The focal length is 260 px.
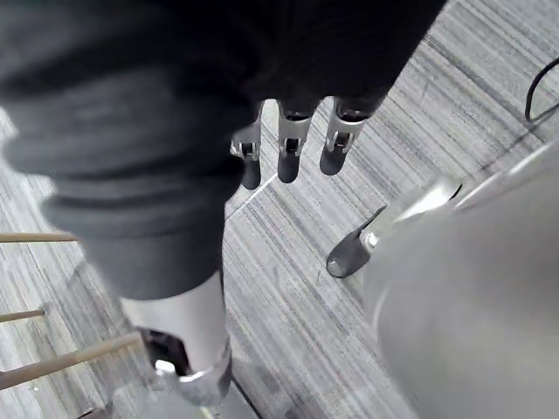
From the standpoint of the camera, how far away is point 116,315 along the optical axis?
0.793 metres

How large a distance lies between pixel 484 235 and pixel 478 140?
20.55 inches

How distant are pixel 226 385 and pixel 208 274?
45 millimetres

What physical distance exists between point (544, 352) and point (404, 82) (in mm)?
617

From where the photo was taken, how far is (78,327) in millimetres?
850

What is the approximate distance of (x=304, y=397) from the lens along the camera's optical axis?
605mm

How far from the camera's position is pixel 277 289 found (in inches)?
25.36

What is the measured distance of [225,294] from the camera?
0.691 metres

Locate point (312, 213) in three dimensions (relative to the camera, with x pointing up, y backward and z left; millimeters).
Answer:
(12, -629, -94)

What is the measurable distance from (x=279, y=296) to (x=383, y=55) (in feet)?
2.028

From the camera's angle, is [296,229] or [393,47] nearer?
[393,47]

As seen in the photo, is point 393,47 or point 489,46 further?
point 489,46

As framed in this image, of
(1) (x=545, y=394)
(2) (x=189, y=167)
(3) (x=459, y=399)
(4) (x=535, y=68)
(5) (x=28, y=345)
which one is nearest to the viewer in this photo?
(2) (x=189, y=167)

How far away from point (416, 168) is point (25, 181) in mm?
1345

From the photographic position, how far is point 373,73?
2.99 inches

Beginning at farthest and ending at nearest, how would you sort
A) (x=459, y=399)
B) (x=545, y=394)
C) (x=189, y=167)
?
(x=459, y=399)
(x=545, y=394)
(x=189, y=167)

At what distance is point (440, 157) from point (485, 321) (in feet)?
1.711

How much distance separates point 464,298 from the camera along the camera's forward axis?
13.0 centimetres

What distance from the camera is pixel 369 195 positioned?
0.587 metres

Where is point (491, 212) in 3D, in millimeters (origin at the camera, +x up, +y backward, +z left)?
(3, -134, -111)

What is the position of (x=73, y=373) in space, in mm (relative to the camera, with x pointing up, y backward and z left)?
(-511, -856, 655)

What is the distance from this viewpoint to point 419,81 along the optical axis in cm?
56.7

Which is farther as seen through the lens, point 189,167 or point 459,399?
point 459,399
